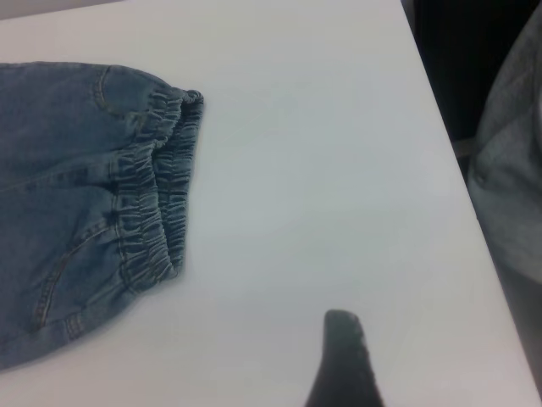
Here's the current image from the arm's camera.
Give the depth of the waistband near (157, 195) relative to the camera. (Unit: meters)
0.488 m

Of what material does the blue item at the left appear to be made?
Denim

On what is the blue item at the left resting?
A white tabletop

Estimate how far from the lens pixel (37, 270) is. (Unit: meters)
0.466 m

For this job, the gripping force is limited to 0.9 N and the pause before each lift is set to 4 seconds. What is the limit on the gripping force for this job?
0.9 N

Camera distance of pixel (402, 376) in meters?
0.388 m

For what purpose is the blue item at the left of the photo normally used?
Wearing as clothing

